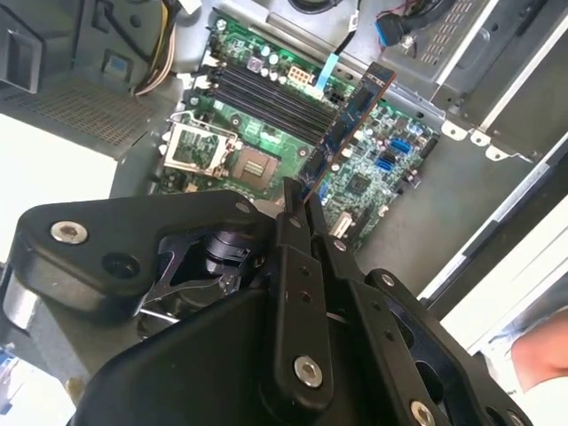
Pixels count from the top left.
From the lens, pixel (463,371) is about 8.5 cm away.
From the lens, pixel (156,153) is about 34.2 cm away.
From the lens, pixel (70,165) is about 21.7 cm away.
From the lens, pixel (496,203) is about 26.0 cm away.
